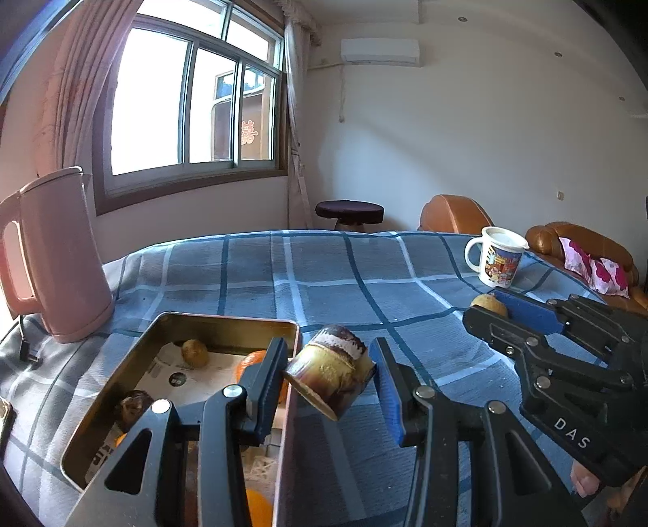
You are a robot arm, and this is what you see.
Q1. Less than 10 cm between the lens and the small brown fruit @ (195, 353)?
A. No
B. Yes
A1. A. No

Q2. Please verify whether the lens is less than 400 cm from the dark stool @ (349, 211).
A. No
B. Yes
A2. B. Yes

Q3. How much extra distance from the camera does the open metal tin @ (227, 322) have compared with the dark fruit @ (132, 408)?
A. 20.1 cm
B. 9.5 cm
C. 42.2 cm
D. 88.8 cm
A3. B. 9.5 cm

Q4. What's the length of the vector from the open metal tin @ (227, 322) to the dark fruit @ (132, 408)?
A. 12.1 cm
B. 7.7 cm
A4. A. 12.1 cm

Q5. How much distance separates the camera from the point at (434, 202)?
A. 94.0 cm
B. 160.3 cm
C. 55.1 cm
D. 32.3 cm
A5. B. 160.3 cm

Q6. What depth does the camera see the point at (347, 109) at?
A. 439.1 cm
B. 210.8 cm
A6. B. 210.8 cm

